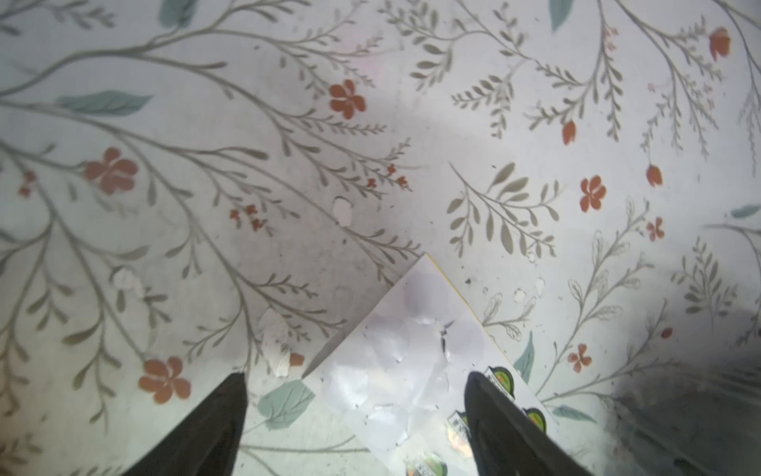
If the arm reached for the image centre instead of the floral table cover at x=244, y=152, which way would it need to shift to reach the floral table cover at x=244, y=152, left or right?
left
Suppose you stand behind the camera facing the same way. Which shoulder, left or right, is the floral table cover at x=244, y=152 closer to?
left
